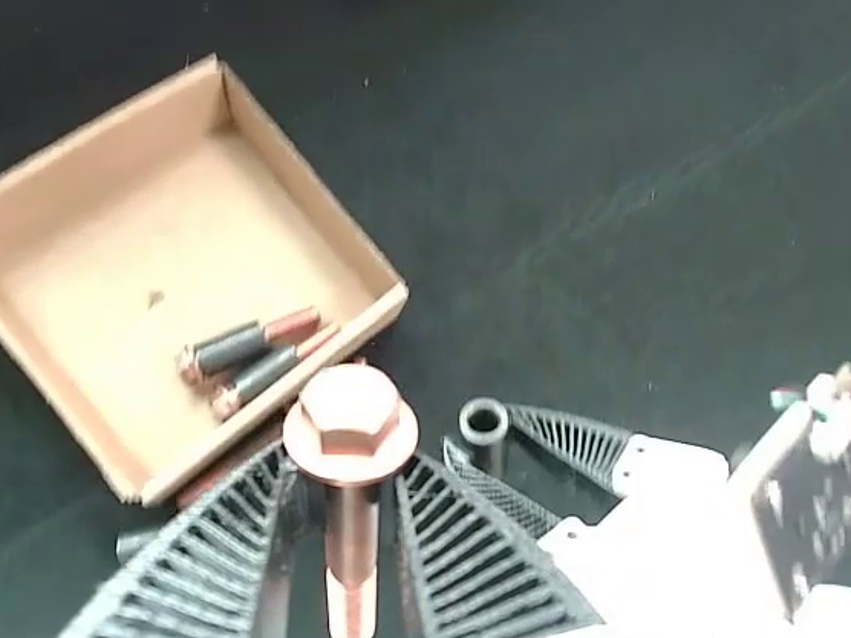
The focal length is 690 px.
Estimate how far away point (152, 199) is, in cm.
36.0
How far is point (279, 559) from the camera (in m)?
0.103
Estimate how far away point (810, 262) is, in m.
0.439
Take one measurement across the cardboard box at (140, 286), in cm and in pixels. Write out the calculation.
Physical span ≈ 16.1 cm
Endpoints: (28, 373), (305, 161)
Apparent span = √((305 - 28)² + (373 - 161)²) = 349 px
